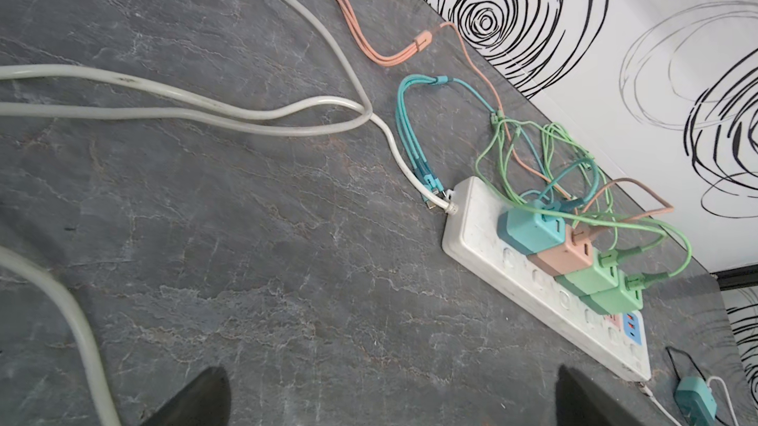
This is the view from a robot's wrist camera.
the small power strip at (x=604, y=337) depth along approach from the gripper tips: 20.5 cm
left or right from the fingertips to the small power strip: right
